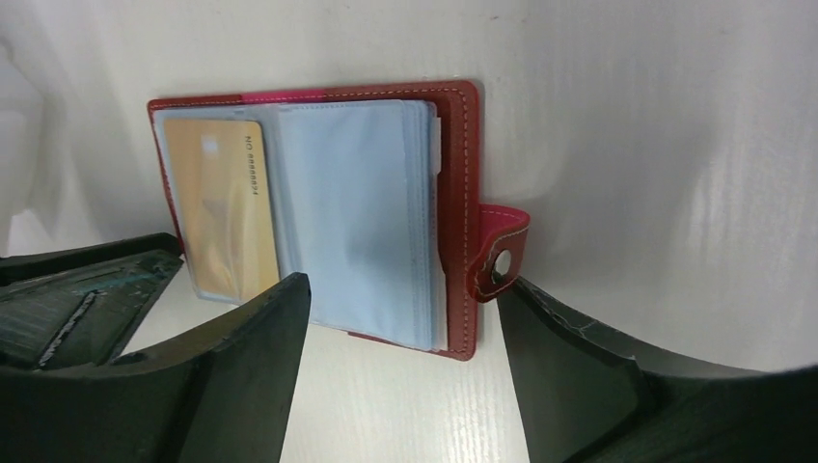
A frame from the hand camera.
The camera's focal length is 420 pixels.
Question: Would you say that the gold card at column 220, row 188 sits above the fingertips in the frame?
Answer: Yes.

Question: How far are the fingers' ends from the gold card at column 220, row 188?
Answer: The gap is 3.8 in.

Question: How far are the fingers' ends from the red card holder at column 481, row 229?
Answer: The gap is 1.3 in.

